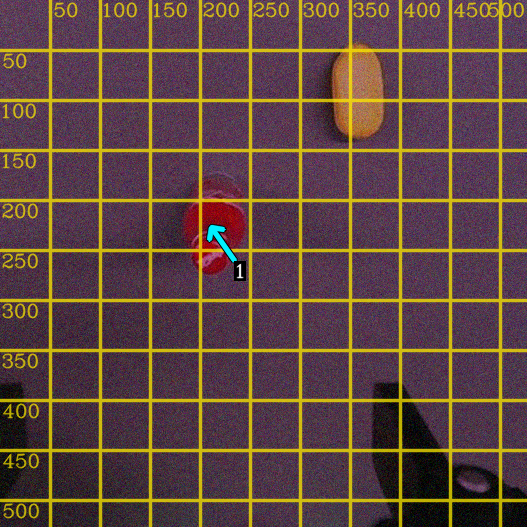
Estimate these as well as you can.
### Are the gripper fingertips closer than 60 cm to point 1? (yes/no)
yes

